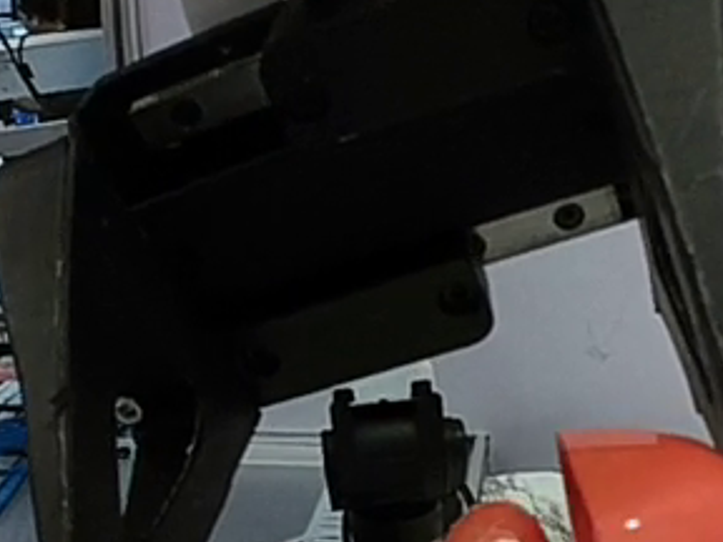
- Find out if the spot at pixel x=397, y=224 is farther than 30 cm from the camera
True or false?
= false
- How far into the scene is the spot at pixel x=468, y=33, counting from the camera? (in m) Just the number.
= 0.125
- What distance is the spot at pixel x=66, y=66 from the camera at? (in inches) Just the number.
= 34.0
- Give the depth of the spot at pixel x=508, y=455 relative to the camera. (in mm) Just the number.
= 779
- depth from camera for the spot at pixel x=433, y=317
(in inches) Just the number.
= 6.1
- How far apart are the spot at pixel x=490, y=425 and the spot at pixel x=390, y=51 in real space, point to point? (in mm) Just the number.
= 681
